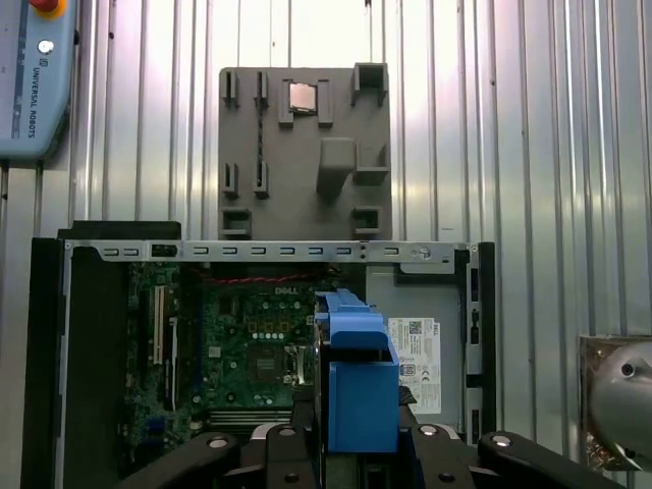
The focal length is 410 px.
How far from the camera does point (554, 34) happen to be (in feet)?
1.711

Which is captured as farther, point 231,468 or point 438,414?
point 438,414

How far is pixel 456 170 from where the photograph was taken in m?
0.505

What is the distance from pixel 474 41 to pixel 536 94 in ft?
0.345

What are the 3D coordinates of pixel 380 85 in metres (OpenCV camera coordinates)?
(0.068, -0.196, 0.480)

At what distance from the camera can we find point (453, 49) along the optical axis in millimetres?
515

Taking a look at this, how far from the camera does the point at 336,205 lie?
0.486 metres

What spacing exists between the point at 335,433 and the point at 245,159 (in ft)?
1.351

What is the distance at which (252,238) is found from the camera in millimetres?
479

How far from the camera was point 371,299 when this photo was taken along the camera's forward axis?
330 mm

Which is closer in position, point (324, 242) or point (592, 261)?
point (324, 242)

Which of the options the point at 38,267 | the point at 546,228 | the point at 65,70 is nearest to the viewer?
the point at 38,267

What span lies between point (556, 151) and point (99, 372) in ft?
1.904

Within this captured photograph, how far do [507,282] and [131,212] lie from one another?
0.467 meters

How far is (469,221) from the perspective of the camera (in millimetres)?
502

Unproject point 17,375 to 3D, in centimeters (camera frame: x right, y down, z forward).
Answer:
(-35.7, 14.8, 46.7)

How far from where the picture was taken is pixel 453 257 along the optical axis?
0.321 metres

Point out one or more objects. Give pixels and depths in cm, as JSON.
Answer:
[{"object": "disk", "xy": [357, 391], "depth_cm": 11.9}, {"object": "motherboard", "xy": [246, 337], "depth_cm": 46.2}, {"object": "power supply", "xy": [420, 351], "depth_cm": 32.8}, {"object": "tray", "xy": [307, 195], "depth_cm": 48.5}]
